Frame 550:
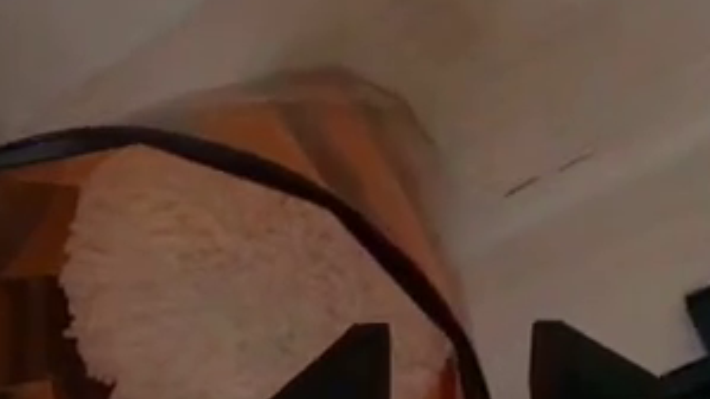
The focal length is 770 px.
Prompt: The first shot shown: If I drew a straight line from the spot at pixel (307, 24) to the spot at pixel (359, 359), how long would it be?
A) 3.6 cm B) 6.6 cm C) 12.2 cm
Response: C

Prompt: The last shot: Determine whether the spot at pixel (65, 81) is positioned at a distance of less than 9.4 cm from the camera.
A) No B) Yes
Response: A

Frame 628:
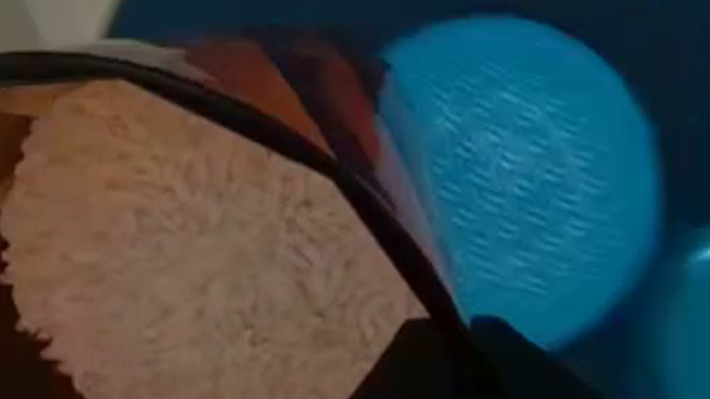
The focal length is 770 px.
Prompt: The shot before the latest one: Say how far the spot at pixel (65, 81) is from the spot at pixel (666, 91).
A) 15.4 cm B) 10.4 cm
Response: A

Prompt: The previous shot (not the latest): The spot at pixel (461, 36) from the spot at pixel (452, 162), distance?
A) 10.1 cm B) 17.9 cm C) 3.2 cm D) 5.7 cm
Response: C

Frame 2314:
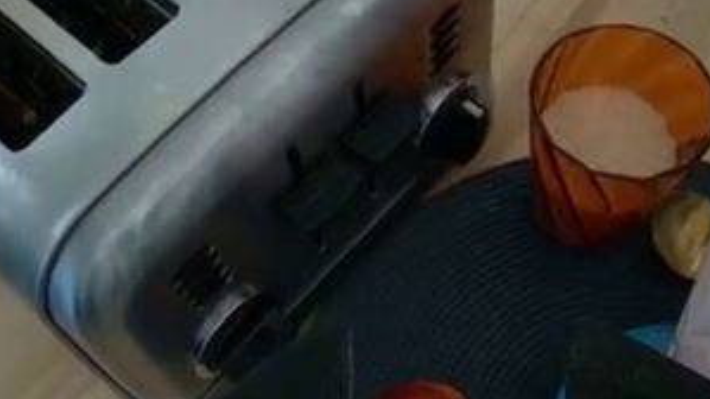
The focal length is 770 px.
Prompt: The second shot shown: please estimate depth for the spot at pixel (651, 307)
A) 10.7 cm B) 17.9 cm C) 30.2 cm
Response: C

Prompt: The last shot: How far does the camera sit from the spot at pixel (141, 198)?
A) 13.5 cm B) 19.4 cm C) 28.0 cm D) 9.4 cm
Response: C

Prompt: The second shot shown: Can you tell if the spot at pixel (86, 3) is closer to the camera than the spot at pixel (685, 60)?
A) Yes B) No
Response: B

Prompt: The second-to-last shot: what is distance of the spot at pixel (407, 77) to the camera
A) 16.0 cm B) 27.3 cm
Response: B

